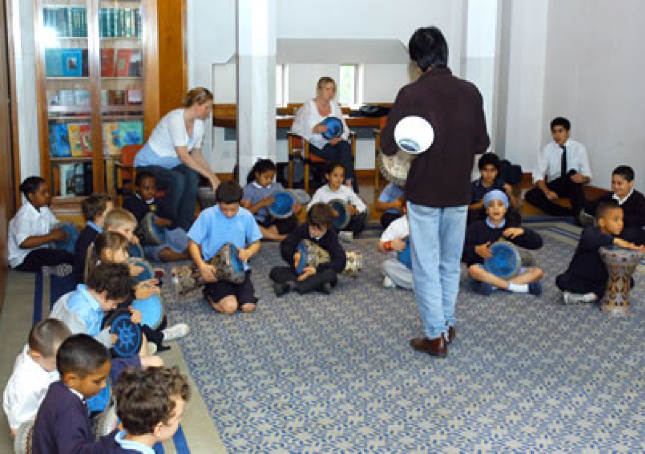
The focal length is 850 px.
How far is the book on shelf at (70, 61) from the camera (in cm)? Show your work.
Edges: (72, 48), (72, 77)
Physical size ≈ 28.9 cm
Size in pixels = 77 − 48 = 29 px
Depth = focal length × physical size ÷ size in pixels = 850 × 28.9 ÷ 29 = 847.1 cm
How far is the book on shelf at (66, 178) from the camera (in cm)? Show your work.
Edges: (66, 163), (67, 197)
Physical size ≈ 34.9 cm
Size in pixels = √((67 − 66)² + (197 − 163)²) = 34 px
Depth = focal length × physical size ÷ size in pixels = 850 × 34.9 ÷ 34 = 872.5 cm
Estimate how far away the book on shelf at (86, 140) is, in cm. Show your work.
Edges: (85, 124), (87, 156)
Physical size ≈ 34.0 cm
Size in pixels = √((87 − 85)² + (156 − 124)²) = 32 px
Depth = focal length × physical size ÷ size in pixels = 850 × 34.0 ÷ 32 = 903.1 cm
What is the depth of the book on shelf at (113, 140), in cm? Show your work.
Edges: (111, 122), (113, 155)
Physical size ≈ 35.1 cm
Size in pixels = √((113 − 111)² + (155 − 122)²) = 33 px
Depth = focal length × physical size ÷ size in pixels = 850 × 35.1 ÷ 33 = 904.1 cm
